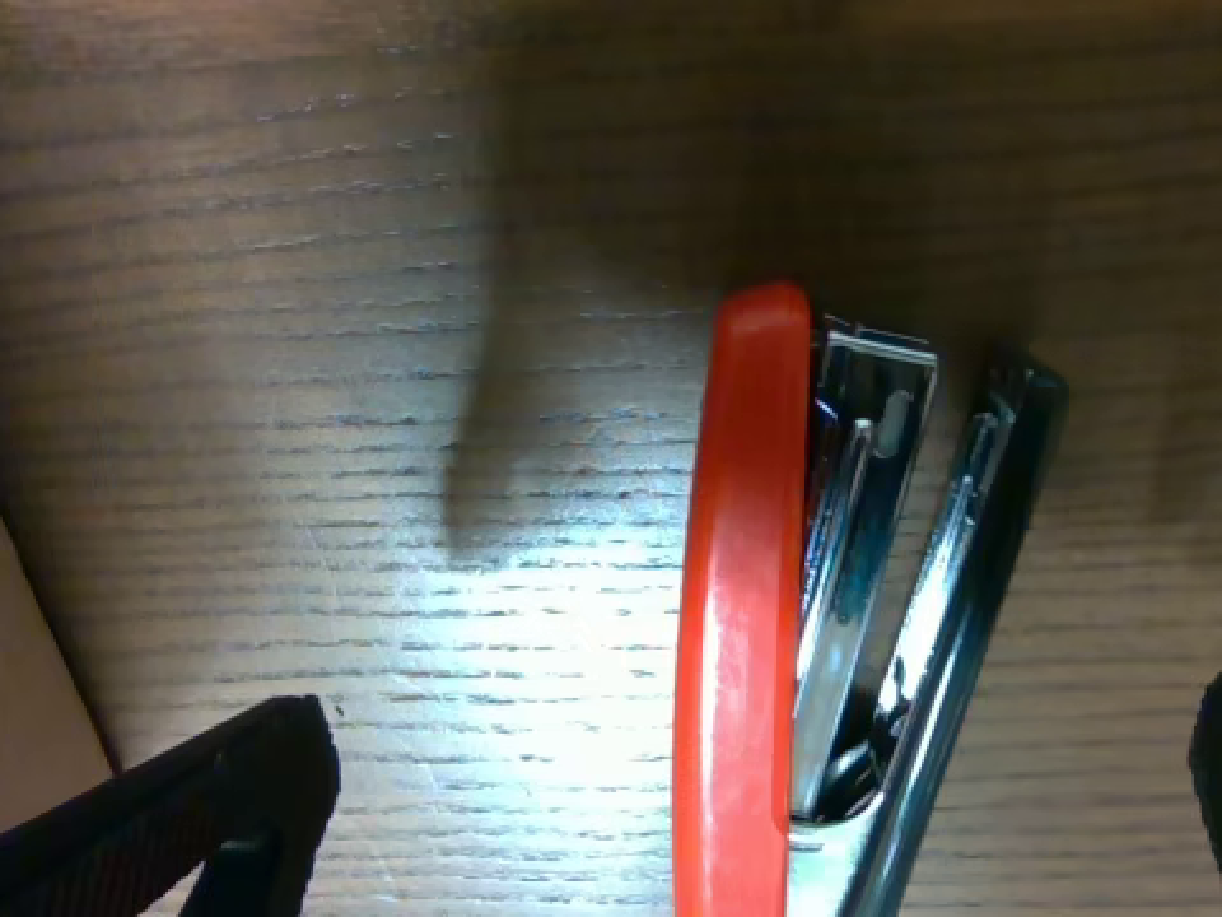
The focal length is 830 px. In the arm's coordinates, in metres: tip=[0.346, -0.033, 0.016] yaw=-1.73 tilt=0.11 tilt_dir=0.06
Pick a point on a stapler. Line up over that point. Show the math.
Stapler: at (813, 750)
Spot straight below the gripper: (734, 742)
Offset right in the picture ≈ 0.011 m
Offset up in the picture ≈ -0.009 m
Picture right, in the arm's axes = (cos(yaw), sin(yaw)) = (cos(-1.73), sin(-1.73)) = (-0.159, -0.987)
Picture up, in the arm's axes = (-sin(yaw), cos(yaw)) = (0.987, -0.159)
Move = offset right · picture right + offset up · picture up = 0.011 · (-0.159, -0.987) + (-0.009) · (0.987, -0.159) = (-0.011, -0.009) m
Target = tip + move = (0.346, -0.033) + (-0.011, -0.009) = (0.335, -0.042) m
Length of the move = √((-0.011)² + (-0.009)²) = 0.014 m
Lined up to begin with (within 0.02 m)? 0.014 < 0.02, so yes
